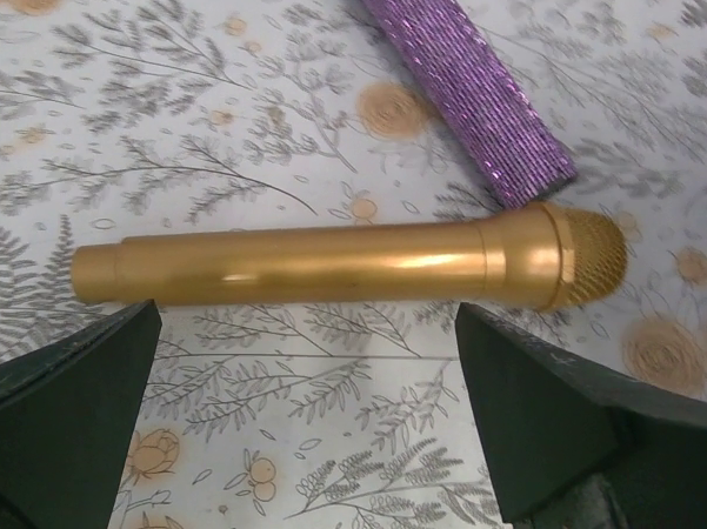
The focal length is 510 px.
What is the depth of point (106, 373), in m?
0.113
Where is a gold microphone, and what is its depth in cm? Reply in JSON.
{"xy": [535, 258], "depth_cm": 20.5}
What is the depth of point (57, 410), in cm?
9.2
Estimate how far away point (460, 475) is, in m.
0.209
